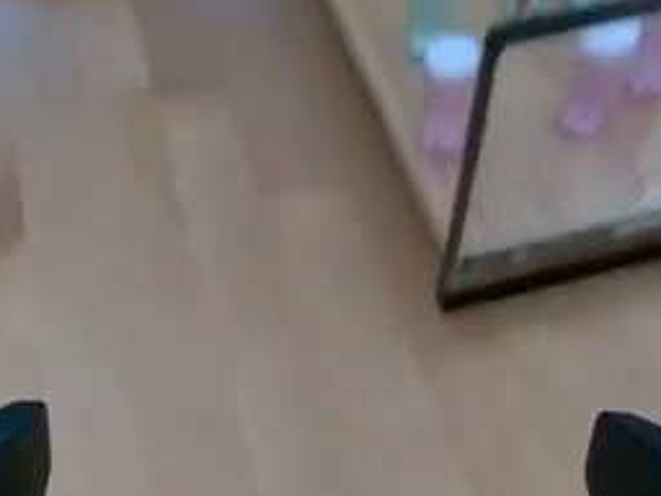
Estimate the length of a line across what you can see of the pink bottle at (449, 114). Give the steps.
True span ≈ 6.6 cm
Endpoints: (448, 159), (452, 35)
Span in pixels = √((452 − 448)² + (159 − 35)²) = 124 px
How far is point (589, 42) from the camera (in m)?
0.396
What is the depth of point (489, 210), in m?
0.418
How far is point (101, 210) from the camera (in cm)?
49.8
